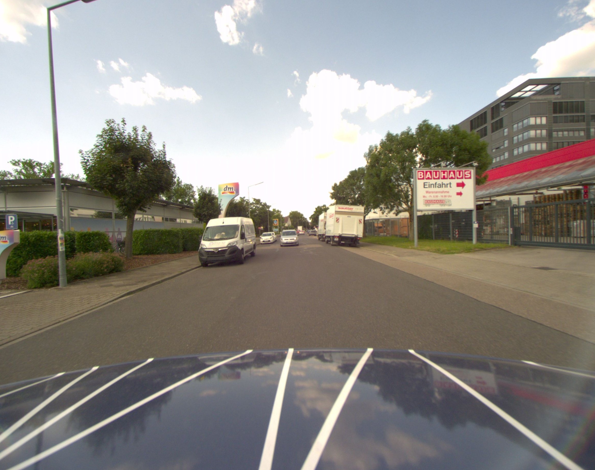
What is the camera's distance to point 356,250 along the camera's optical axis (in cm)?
1886

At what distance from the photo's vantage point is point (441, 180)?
53.7 ft

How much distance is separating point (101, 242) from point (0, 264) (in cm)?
302

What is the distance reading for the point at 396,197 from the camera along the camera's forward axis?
21885mm

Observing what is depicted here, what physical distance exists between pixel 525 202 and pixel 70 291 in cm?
4089

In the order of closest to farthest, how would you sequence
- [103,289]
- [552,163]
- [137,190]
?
1. [103,289]
2. [137,190]
3. [552,163]

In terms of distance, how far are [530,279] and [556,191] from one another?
851 inches

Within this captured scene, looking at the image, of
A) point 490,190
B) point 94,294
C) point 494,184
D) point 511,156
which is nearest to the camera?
point 94,294

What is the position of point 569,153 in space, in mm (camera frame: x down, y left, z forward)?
(-8156, -27121, 24028)

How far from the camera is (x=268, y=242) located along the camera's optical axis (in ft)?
95.8

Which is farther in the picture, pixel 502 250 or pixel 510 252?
pixel 502 250

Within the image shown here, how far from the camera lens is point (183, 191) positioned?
169 ft

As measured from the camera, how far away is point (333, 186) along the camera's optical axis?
35193 millimetres

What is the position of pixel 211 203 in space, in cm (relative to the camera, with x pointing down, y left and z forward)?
(-336, 920, 2465)

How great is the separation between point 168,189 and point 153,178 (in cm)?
124

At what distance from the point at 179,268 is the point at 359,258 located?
9.58 m

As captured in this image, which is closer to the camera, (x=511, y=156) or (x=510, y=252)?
(x=510, y=252)

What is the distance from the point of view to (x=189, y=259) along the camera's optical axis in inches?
584

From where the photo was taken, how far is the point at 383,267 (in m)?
10.3

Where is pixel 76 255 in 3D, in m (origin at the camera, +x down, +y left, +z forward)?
(0.84, 9.09, 9.34)

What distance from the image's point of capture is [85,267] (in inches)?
320

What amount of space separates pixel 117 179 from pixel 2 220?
10.7 meters

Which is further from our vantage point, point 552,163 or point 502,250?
point 552,163
